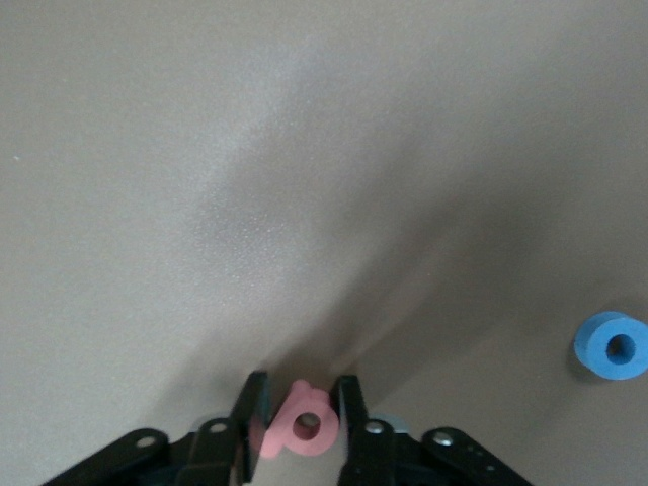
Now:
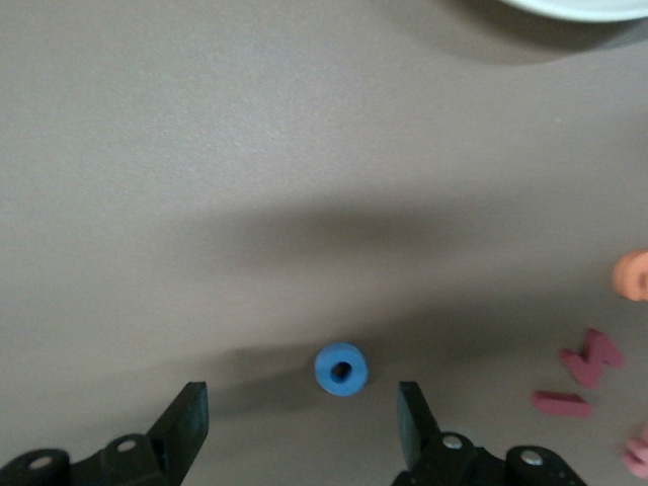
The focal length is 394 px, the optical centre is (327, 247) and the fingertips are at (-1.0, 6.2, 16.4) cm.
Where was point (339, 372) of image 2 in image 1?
[613, 349]
